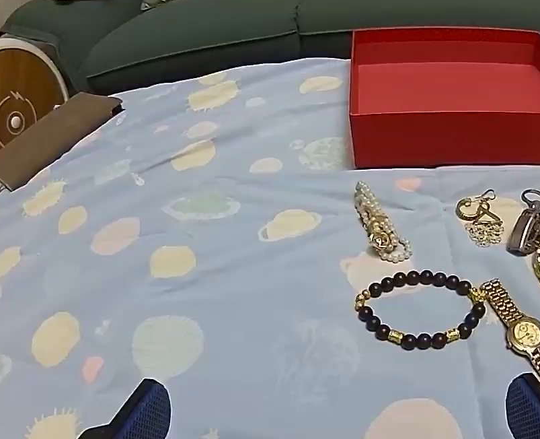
From where this photo was taken, how far away is the red box located at <480, 131>? Reply in plain English.
The depth is 28.1 cm.

Which of the gold watch located at <524, 334> or the surface at <40, 34> is the shorter distance from the camera? Reply in plain English.
The gold watch located at <524, 334> sits closer.

What's the 3D distance the red box located at <480, 131> to the patterned tablecloth located at <204, 244>? Reply in plain English.
It comes to 22.3 cm.

For this image, determine the depth of the surface at <23, 152>. Reply in plain English.
Depth: 53.7 cm.

Tell me the distance from the camera to the patterned tablecloth located at <204, 244>. Reply in plain English.
Roughly 30.5 cm from the viewpoint.

Can you tell how far the surface at <483, 50> is from the camera? Reply in plain English.
Looks like 44.8 cm.

Are the camera and the surface at <195, 293> separated by more than 20 cm? Return a boolean.
true

depth of the surface at <487, 54>
Reply in plain English.
About 44.9 cm.

